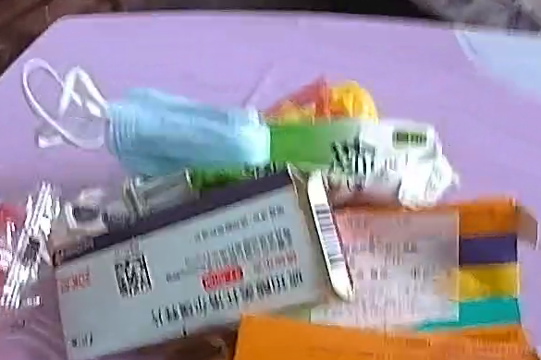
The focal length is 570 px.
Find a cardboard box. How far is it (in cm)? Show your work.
Position in the image: (259, 244)
Edge pixels: (181, 205), (211, 328)
Apparent size = sqrt((211 - 181)^2 + (328 - 205)^2) = 127 px
Real size: about 4.4 cm
Distance from the camera = focal length * real size / apparent size = 570 * 4.4 / 127 = 19.7 cm
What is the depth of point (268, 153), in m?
0.22
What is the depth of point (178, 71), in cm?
35.8
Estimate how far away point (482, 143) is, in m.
0.26
